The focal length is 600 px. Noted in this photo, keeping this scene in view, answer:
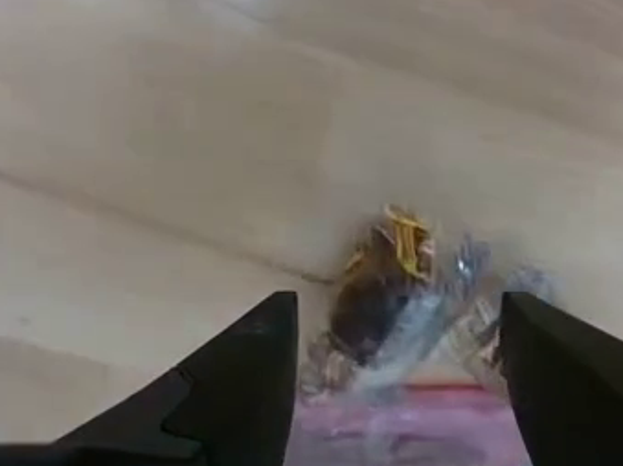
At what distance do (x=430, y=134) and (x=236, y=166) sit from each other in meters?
0.040

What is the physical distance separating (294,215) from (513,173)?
0.046 meters

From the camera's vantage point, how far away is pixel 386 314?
134mm

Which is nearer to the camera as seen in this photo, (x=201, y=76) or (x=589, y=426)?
(x=589, y=426)

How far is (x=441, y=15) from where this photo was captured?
0.107 meters

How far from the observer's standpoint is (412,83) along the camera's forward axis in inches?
4.45

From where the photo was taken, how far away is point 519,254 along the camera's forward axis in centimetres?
12.8

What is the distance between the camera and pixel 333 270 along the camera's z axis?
13.4 centimetres

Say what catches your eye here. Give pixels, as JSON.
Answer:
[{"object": "small clear-wrapped brown-and-gold candy", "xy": [397, 309]}]

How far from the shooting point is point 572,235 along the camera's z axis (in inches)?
4.92

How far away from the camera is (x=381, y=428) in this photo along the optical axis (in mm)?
155

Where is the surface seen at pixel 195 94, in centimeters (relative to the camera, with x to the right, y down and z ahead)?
(-2.2, -2.7, 11.8)

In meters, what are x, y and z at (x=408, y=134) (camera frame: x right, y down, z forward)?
(0.020, -0.020, 0.118)

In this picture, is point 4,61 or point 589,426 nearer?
point 589,426

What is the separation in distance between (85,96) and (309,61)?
45 millimetres

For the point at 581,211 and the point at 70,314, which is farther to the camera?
the point at 70,314

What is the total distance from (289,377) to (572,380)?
4.2 cm

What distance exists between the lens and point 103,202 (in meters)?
0.131
